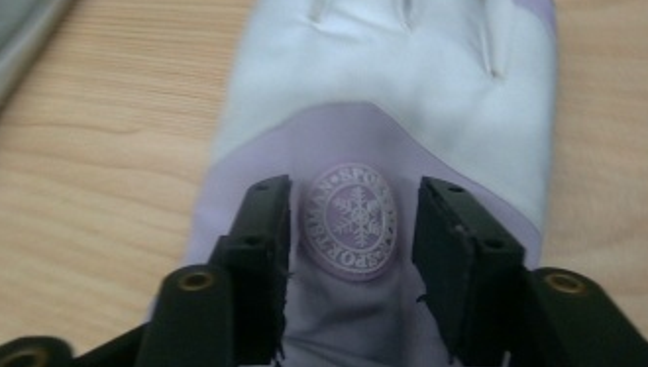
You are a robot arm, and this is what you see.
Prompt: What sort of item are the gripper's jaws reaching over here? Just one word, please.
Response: Glove

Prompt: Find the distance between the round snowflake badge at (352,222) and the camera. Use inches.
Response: about 3.8 inches

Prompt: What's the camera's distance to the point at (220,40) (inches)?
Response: about 7.4 inches

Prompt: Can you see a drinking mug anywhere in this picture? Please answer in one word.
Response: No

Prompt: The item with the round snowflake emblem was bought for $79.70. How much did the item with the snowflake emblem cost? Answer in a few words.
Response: It cost $79.70

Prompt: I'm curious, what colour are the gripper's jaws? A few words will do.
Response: They are black

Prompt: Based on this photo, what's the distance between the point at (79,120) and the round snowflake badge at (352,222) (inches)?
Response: about 5.5 inches

